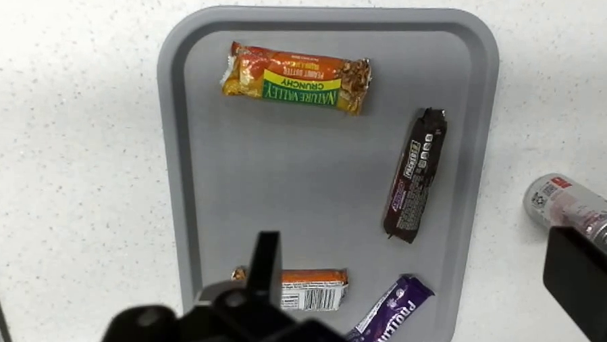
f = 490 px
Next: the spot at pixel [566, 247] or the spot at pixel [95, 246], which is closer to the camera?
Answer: the spot at pixel [566, 247]
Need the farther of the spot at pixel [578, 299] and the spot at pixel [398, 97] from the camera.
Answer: the spot at pixel [398, 97]
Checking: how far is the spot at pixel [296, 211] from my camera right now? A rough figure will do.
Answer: about 49 centimetres
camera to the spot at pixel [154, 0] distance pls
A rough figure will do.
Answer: about 40 centimetres
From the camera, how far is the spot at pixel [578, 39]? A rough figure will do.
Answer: about 48 centimetres
